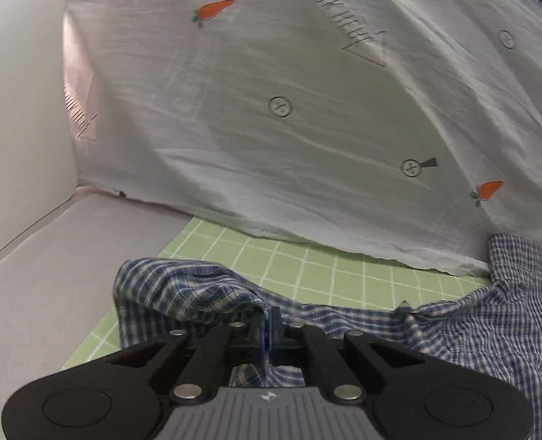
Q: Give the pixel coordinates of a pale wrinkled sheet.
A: (304, 137)
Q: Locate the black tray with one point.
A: not in the image
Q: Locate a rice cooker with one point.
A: no rice cooker in this image
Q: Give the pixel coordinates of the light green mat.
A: (304, 271)
